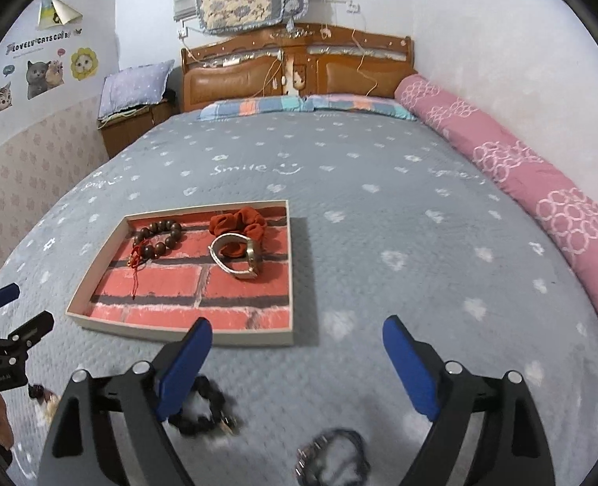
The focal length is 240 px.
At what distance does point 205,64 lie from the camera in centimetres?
141.3

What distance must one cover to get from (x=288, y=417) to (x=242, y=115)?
1.384 metres

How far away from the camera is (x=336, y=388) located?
20.4 centimetres

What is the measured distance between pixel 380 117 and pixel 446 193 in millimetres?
879

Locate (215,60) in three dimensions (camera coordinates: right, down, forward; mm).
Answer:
(-635, -1422, 1404)

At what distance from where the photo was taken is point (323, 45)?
1347mm

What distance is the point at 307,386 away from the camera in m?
0.208

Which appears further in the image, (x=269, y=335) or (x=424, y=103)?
(x=424, y=103)

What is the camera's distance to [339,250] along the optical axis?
356mm

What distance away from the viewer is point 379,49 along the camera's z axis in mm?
1323

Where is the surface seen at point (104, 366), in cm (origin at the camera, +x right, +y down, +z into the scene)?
(-24.4, 15.2, 20.0)

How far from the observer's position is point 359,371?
0.708 ft

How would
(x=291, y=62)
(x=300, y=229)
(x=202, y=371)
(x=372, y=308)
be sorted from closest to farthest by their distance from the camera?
1. (x=202, y=371)
2. (x=372, y=308)
3. (x=300, y=229)
4. (x=291, y=62)

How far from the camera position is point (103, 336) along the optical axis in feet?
0.761

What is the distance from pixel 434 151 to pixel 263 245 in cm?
75.5

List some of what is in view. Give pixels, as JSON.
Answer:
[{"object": "black beaded bracelet", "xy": [201, 412]}]

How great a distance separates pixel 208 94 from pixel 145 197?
1.393 meters

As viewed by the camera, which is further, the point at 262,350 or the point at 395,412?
the point at 262,350
